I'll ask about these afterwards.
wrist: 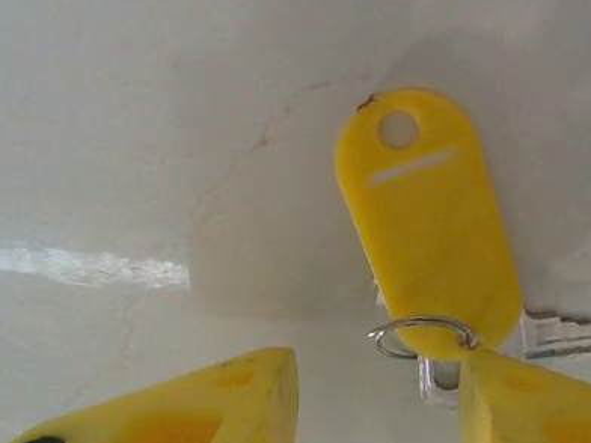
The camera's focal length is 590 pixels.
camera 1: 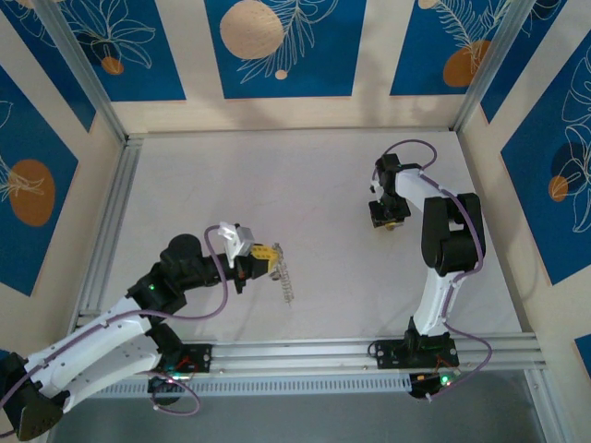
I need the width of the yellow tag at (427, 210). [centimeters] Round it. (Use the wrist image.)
2 centimeters
